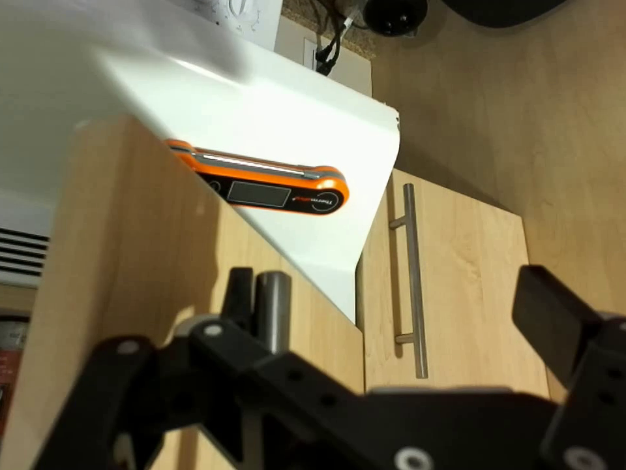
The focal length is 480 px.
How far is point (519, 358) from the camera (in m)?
0.60
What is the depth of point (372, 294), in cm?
49.7
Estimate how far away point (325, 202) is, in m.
0.38
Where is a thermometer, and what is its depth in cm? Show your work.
Position in the image: (269, 183)
Edges: (251, 206), (259, 159)
Apparent size = sqrt((259 - 251)^2 + (206 - 159)^2) = 48 px
Actual size: about 3.8 cm
Distance from the camera = focal length * actual size / apparent size = 480 * 3.8 / 48 = 38.0 cm
